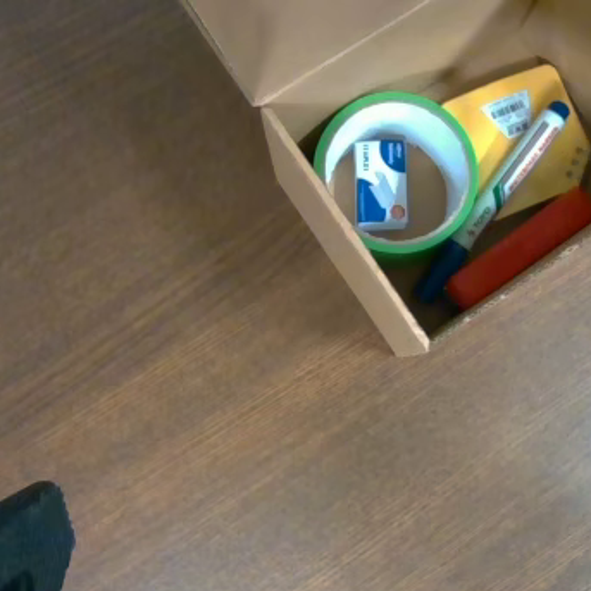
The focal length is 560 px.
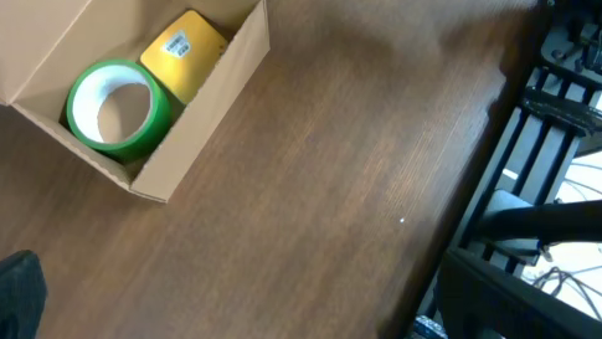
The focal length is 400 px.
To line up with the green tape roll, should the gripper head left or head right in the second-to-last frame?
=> Right.
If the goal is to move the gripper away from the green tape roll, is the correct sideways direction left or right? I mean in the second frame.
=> Right.
